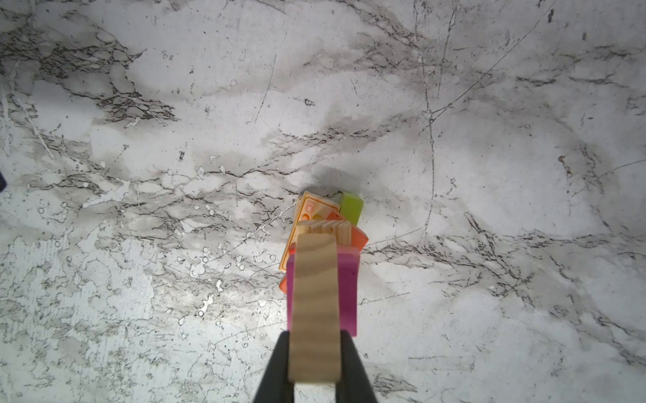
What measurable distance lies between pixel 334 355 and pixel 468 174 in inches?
7.79

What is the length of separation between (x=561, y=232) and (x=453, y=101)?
137 millimetres

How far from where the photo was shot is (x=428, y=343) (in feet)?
0.78

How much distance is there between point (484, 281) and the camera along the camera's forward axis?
232 millimetres

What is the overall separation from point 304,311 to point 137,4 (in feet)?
0.87

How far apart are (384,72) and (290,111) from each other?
0.08 meters

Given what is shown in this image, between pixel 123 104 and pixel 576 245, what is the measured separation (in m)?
0.40

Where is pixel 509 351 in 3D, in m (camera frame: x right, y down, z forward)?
(0.163, 0.124, 0.239)

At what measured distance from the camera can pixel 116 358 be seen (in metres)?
0.24

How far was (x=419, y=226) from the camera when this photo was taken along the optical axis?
0.23 m

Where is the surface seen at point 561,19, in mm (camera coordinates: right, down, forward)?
(185, -133, 207)

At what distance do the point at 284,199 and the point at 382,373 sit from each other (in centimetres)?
17.2

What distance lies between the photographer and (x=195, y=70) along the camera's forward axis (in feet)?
0.70

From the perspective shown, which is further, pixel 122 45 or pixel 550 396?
pixel 550 396

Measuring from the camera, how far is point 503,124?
21.6 centimetres

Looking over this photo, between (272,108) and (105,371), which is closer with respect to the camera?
(272,108)

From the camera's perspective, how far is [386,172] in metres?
0.22

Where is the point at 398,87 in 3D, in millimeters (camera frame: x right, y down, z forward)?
(61, -87, 214)

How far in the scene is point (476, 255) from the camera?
0.752ft

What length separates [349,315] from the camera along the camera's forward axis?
4.39 inches

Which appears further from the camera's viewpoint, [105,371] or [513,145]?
[105,371]
